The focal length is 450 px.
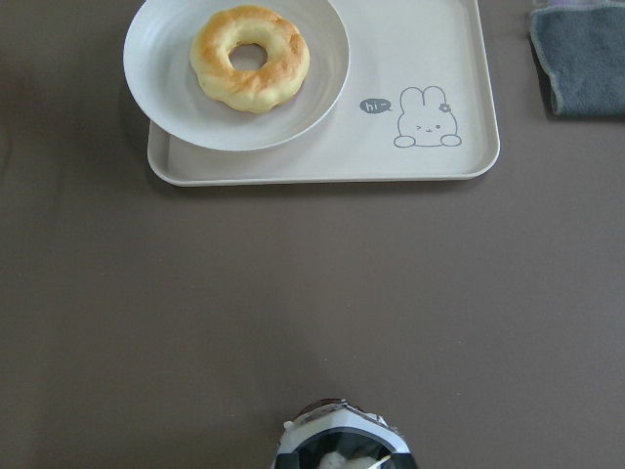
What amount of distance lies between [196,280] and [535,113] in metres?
0.339

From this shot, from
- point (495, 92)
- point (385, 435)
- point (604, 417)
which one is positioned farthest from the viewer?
point (495, 92)

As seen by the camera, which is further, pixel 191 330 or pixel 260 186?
pixel 260 186

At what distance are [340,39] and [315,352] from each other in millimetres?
281

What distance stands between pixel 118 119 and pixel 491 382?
0.394 metres

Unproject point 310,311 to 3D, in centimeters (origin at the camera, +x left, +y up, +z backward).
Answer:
(0.2, -6.0, -36.8)

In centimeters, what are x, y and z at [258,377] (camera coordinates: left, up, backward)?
(4.2, -10.9, -35.3)

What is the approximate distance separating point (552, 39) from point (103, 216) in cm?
44.7

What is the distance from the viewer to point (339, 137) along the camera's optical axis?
411mm

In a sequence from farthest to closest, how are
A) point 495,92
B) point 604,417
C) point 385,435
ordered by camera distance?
point 495,92, point 604,417, point 385,435

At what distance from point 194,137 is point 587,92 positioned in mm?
355

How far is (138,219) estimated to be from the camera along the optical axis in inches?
15.47

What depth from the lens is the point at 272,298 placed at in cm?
37.1

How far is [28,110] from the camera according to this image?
16.80 inches

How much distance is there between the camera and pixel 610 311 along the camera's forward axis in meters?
0.364

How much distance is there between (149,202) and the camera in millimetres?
397

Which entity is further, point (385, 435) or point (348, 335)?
point (348, 335)

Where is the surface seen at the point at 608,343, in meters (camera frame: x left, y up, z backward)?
(-0.233, -0.084, -0.356)

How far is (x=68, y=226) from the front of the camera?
0.392m

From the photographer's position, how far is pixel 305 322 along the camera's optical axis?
1.198ft

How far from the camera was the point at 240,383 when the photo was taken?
13.87 inches

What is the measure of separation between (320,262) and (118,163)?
203 mm

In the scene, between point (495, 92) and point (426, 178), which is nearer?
point (426, 178)
